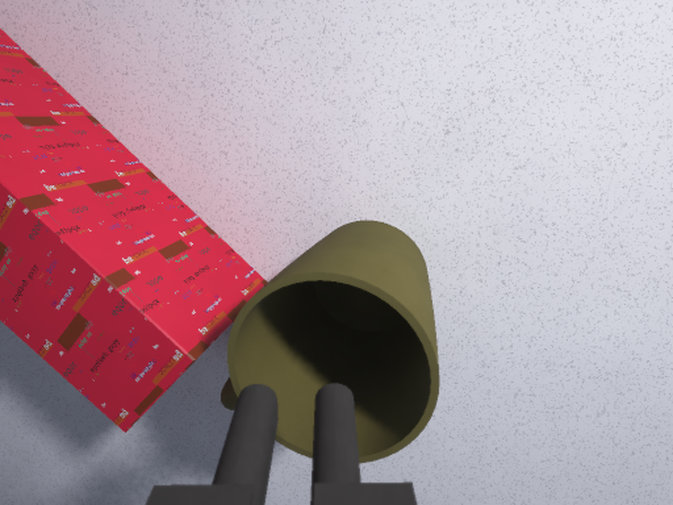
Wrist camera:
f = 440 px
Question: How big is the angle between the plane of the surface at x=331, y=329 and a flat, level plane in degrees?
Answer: 86

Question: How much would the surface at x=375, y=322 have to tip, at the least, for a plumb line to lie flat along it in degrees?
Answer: 90

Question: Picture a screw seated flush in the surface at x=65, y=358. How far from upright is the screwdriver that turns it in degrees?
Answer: 0

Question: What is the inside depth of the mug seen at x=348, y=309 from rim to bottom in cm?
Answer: 10.4

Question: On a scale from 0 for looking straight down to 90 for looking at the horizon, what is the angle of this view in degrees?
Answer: 21

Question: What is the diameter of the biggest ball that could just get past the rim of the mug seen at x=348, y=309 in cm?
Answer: 8.0

